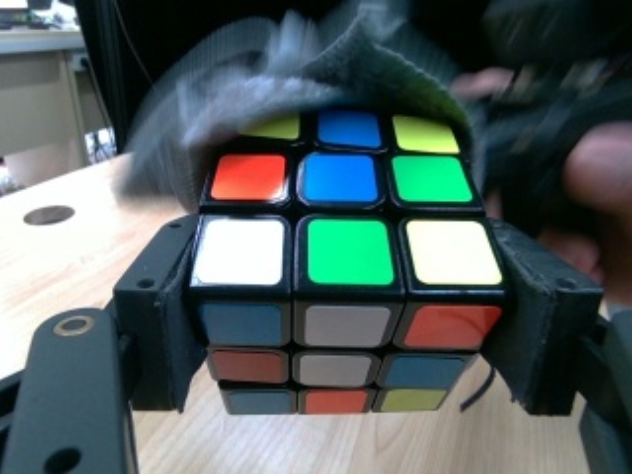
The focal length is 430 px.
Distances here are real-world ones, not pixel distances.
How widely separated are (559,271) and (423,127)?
0.171 ft

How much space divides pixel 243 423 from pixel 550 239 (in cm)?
17.9

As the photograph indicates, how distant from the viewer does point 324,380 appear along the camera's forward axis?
0.317ft

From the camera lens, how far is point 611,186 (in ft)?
0.500

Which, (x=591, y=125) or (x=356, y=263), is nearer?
(x=356, y=263)

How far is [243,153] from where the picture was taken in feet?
0.327

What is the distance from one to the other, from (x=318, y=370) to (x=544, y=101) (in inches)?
5.55

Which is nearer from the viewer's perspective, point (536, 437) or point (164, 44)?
point (536, 437)

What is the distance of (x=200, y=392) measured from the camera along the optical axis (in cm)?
25.0

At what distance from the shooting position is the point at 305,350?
0.089m

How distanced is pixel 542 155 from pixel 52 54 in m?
1.883

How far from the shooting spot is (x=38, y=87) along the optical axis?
154.5cm

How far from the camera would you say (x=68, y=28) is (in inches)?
62.57

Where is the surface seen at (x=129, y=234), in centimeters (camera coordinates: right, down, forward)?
(-18.3, -0.3, 40.8)

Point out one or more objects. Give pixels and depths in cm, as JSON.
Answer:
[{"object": "multicoloured plastic puzzle cube", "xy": [344, 253], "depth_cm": 8.3}]

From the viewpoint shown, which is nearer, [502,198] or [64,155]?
[502,198]

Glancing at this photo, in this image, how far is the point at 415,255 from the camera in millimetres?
84

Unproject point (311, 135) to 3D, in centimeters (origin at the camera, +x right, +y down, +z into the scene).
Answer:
(-0.1, -2.5, 10.5)
